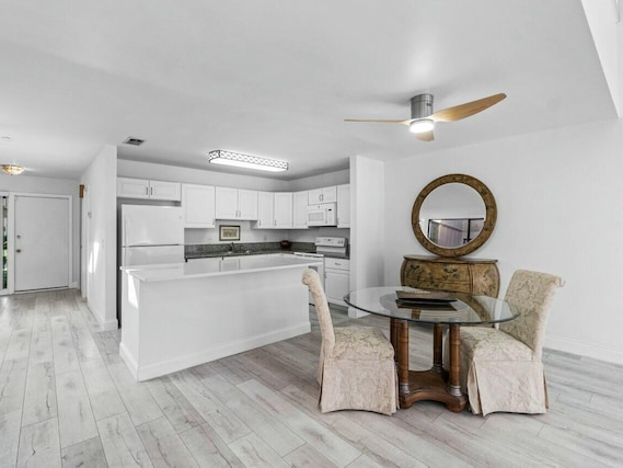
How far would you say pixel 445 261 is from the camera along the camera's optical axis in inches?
156

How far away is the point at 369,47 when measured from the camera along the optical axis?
192 centimetres

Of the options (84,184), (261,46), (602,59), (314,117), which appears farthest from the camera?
(84,184)

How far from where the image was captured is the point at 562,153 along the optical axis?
3.57 metres

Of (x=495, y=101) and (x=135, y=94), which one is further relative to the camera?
(x=135, y=94)

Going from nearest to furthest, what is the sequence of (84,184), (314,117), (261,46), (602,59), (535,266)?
(261,46) < (602,59) < (314,117) < (535,266) < (84,184)

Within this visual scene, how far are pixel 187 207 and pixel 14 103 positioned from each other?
275cm

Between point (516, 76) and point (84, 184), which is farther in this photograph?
point (84, 184)

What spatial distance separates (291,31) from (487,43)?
1128 mm

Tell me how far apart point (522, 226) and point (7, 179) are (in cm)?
872

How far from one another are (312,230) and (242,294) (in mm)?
3375

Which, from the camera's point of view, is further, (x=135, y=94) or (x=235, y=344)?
(x=235, y=344)

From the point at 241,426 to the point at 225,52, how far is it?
2.37 m

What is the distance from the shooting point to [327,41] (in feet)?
6.06

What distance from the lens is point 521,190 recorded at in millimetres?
3839

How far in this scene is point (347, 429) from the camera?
2.12 m

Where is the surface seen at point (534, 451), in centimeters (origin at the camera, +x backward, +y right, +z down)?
(-195, 130, 127)

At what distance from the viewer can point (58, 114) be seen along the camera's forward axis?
297 centimetres

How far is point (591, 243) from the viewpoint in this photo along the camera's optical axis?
3.43m

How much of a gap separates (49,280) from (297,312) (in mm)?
5903

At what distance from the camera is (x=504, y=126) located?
3.52m

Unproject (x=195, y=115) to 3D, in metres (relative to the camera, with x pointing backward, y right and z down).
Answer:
(-3.09, -1.12, -1.14)

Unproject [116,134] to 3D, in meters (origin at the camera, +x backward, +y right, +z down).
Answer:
(-3.62, -2.22, -1.13)
